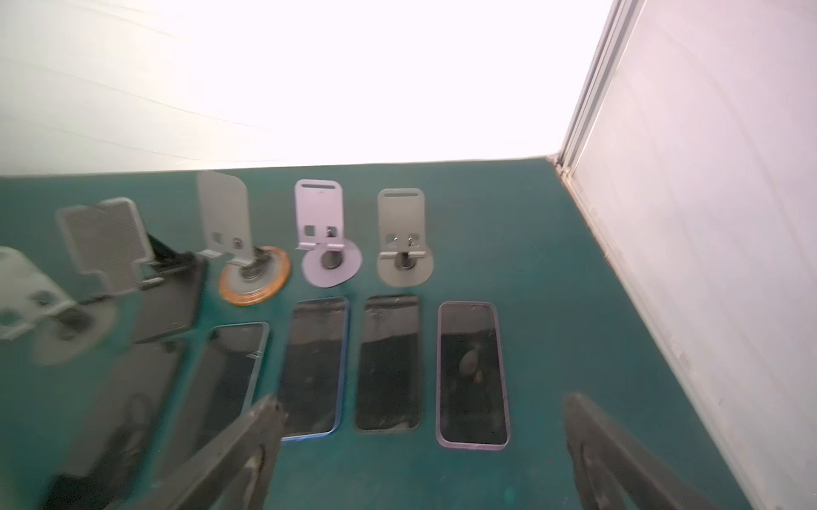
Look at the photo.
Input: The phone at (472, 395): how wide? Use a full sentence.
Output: The width across the phone at (472, 395) works out to 7.4 centimeters.
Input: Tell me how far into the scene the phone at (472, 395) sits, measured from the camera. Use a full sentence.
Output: Along the camera's viewing axis, the phone at (472, 395) is 31.0 centimeters out.
